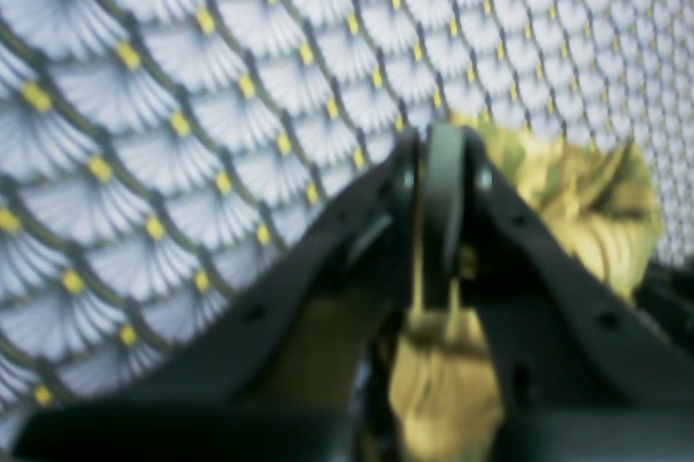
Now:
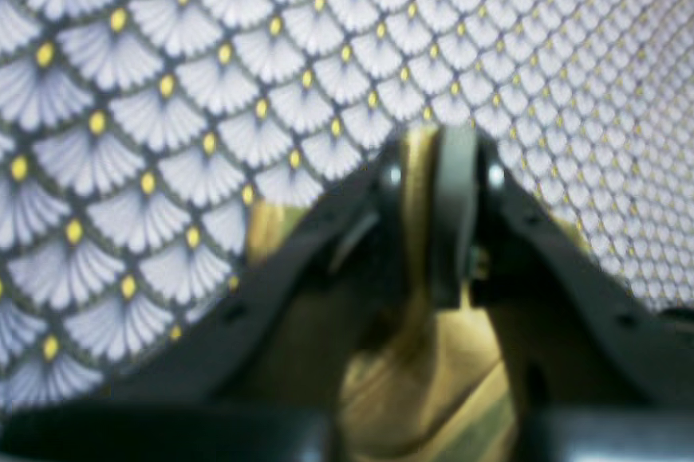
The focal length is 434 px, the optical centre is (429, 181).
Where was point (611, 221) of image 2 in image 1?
[678, 167]
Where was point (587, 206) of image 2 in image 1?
[664, 151]
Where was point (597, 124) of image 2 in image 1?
[686, 77]
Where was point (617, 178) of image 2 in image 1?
[690, 128]
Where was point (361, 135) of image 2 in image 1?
[522, 62]
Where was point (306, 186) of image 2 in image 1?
[482, 100]
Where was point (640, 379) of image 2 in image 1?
on the gripper
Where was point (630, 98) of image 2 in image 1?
out of view
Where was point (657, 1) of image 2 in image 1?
out of view
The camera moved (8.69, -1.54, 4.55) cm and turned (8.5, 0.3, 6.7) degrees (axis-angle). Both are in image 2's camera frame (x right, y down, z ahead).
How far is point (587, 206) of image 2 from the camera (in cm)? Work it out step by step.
In image 1: (664, 151)
Lens distortion: small
Corrected for the turn = (664, 151) rotated by (-8.5, -0.3, -6.7) degrees = (659, 188)
Shift in x = 659 - 587 = 72 px
Pixels from centre = 659 - 429 = 230 px
Depth = (focal length × move right - pixels from centre × move ahead) / shift = (434 × 8.69 - 230 × 4.55) / 72 = (3771.46 - 1046.5) / 72 = 2724.96 / 72 = 37.8 cm
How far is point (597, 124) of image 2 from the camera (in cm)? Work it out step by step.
In image 1: (686, 77)
Lens distortion: small
Corrected for the turn = (686, 77) rotated by (-8.5, -0.3, -6.7) degrees = (666, 115)
Shift in x = 666 - 597 = 69 px
Pixels from centre = 666 - 429 = 237 px
Depth = (focal length × move right - pixels from centre × move ahead) / shift = (434 × 8.69 - 237 × 4.55) / 69 = (3771.46 - 1078.35) / 69 = 2693.11 / 69 = 39.0 cm
